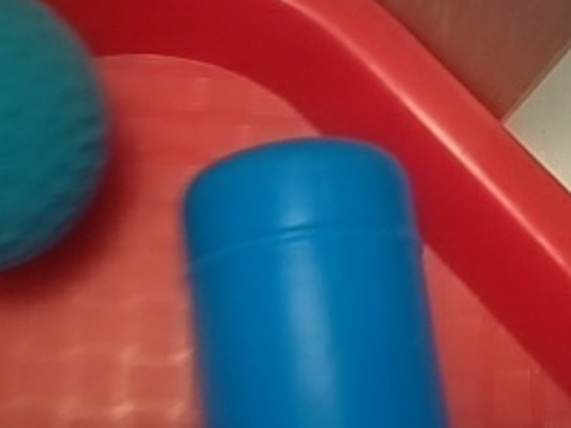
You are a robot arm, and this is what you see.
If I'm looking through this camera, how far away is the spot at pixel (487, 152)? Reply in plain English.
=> The distance from the camera to the spot at pixel (487, 152) is 108 millimeters.
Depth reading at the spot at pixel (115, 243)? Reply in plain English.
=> The spot at pixel (115, 243) lies at roughly 114 millimeters from the camera.
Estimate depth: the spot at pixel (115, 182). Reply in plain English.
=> The range from the camera to the spot at pixel (115, 182) is 117 millimeters.
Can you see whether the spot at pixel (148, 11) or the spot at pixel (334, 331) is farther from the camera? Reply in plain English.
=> Given the spot at pixel (148, 11) and the spot at pixel (334, 331), the farther one from the lens is the spot at pixel (148, 11).
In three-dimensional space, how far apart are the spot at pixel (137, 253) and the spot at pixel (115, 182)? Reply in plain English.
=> From the spot at pixel (137, 253) to the spot at pixel (115, 182) it is 13 millimeters.
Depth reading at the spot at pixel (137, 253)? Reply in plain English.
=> The distance from the camera to the spot at pixel (137, 253) is 114 millimeters.
